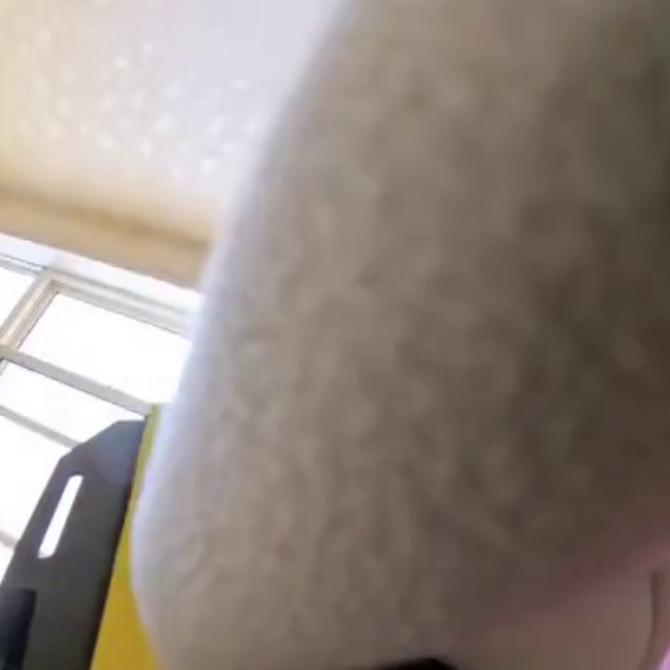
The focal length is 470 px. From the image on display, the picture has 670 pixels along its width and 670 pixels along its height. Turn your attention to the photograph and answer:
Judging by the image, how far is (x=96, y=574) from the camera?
0.06 meters

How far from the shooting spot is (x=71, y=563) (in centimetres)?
6.2

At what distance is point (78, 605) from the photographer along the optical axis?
5.6 cm

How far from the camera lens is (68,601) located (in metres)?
0.06

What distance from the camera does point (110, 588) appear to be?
2.36 inches

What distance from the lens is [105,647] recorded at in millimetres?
51
